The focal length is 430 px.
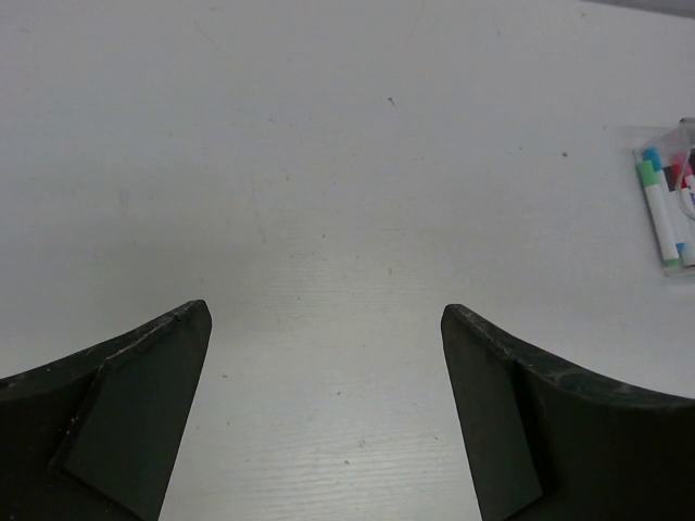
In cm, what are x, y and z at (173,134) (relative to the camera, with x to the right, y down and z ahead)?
(-14.8, -11.6, 37.7)

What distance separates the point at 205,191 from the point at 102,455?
0.313 m

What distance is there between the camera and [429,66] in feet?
1.499

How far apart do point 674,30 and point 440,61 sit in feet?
1.177

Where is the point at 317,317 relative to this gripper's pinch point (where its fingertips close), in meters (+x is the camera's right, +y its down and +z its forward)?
(-0.013, 0.029, 0.220)

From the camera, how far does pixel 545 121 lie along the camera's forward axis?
47.6cm

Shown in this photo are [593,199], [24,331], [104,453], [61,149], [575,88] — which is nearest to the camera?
[104,453]

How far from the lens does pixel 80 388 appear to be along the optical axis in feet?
0.255

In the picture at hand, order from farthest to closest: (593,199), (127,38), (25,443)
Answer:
(593,199) → (127,38) → (25,443)

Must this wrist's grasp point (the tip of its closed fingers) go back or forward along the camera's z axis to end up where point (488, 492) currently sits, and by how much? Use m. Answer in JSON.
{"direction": "back", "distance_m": 0.045}

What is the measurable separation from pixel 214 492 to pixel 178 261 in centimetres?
18.3

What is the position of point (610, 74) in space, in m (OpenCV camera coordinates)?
(0.333, -0.233, 0.516)

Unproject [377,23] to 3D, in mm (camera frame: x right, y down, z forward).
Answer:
(41, -259, 455)

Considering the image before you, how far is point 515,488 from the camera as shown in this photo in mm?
88

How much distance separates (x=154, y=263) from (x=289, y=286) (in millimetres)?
112

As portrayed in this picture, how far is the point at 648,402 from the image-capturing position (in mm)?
63

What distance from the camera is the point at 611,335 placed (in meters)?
0.432

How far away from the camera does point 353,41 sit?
0.443 m

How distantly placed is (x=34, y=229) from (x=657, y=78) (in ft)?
2.312

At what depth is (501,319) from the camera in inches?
16.07

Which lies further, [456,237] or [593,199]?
[593,199]

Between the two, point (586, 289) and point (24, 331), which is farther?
point (586, 289)

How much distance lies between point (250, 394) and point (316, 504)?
0.101m

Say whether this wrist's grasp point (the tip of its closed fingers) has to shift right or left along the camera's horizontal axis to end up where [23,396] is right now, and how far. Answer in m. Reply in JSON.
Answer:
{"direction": "left", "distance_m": 0.045}

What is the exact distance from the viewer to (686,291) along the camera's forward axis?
1.528ft

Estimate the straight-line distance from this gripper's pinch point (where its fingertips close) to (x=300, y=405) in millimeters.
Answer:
225

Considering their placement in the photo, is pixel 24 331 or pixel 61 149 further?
pixel 61 149
